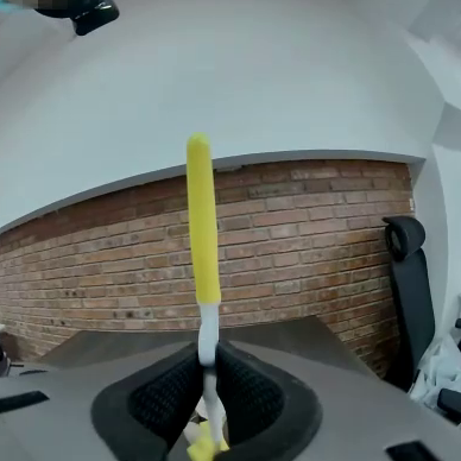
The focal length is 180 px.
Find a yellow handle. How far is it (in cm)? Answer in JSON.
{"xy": [200, 184], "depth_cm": 8.4}
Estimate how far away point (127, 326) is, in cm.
79.7
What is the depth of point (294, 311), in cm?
73.0
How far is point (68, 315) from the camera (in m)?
0.830
